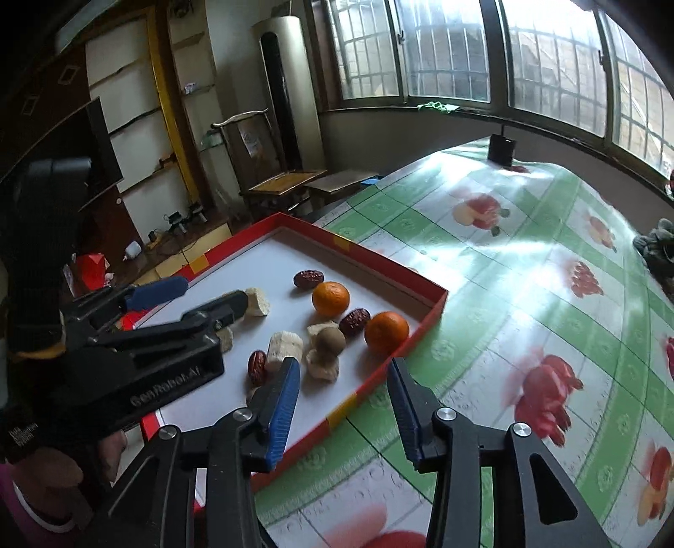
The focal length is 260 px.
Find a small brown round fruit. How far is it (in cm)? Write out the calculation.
Position in the image: (331, 343)
Opposite edges: (315, 339), (345, 343)
Size in the image = sqrt((345 - 315)^2 + (343 - 339)^2) = 30 px
True size: about 2.2 cm
Depth = focal length * true size / size in the image = 260 * 2.2 / 30 = 19.1 cm
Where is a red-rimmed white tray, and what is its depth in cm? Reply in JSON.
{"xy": [263, 257], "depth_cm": 32.4}
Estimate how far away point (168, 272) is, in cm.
139.7
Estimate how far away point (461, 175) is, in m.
0.375
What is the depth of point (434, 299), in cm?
23.0
